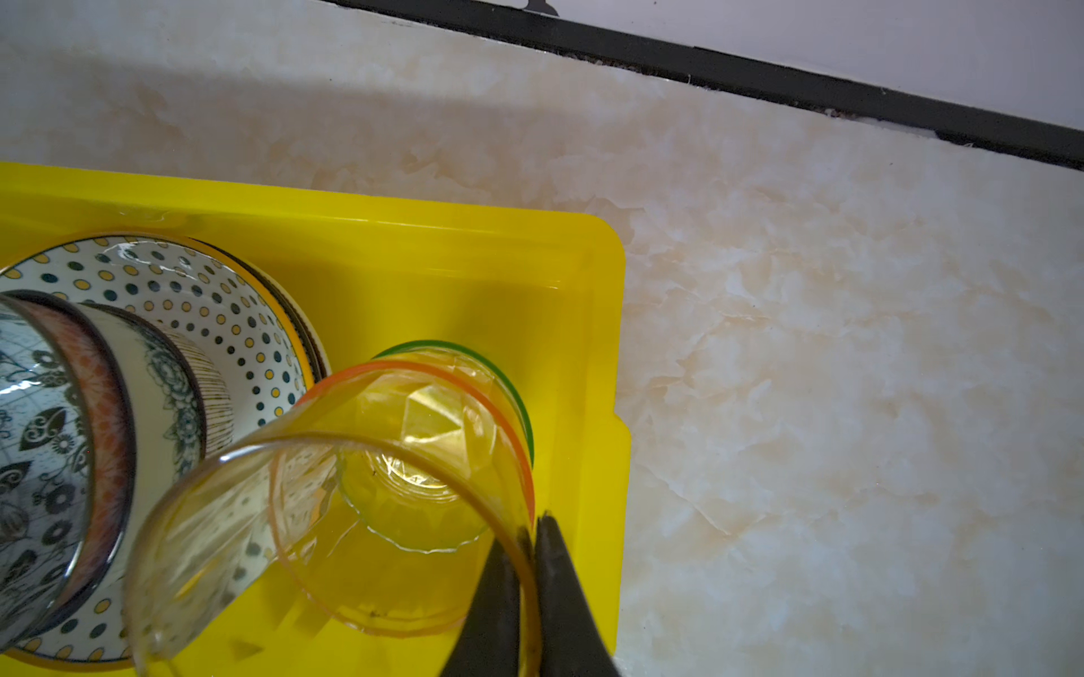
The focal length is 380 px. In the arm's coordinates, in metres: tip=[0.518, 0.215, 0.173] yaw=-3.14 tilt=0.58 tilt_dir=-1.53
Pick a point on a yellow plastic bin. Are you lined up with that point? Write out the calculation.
Yellow plastic bin: pixel (412, 292)
Where the gripper would land: (527, 432)
Offset right in the image ≈ -0.076 m
Offset up in the image ≈ 0.086 m
Image right, in the arm's axes = (cos(yaw), sin(yaw)) = (cos(-3.14), sin(-3.14)) = (-1.000, -0.002)
Image up, in the arm's axes = (-sin(yaw), cos(yaw)) = (0.002, -1.000)
Move = offset right * image right + offset up * image up = -0.076 * (-1.000, -0.002) + 0.086 * (0.002, -1.000) = (0.076, -0.086) m
Goal = tip + move = (0.518, 0.215) + (0.076, -0.086) = (0.594, 0.129) m
Distance to move = sqrt(0.076^2 + (-0.086)^2) = 0.115 m
Lined up (within 0.02 m)? 0.115 >= 0.02, so no
